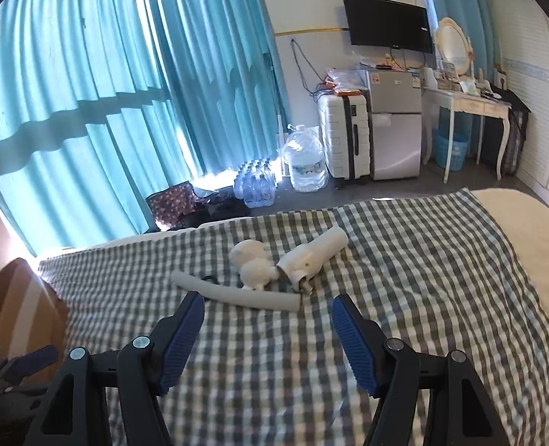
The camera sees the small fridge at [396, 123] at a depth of 128.9 centimetres.
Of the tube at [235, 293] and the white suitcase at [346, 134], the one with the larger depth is the white suitcase.
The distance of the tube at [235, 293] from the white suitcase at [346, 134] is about 135.1 centimetres.
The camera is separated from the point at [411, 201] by 34.3 centimetres.
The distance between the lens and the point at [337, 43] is 128.8 centimetres.
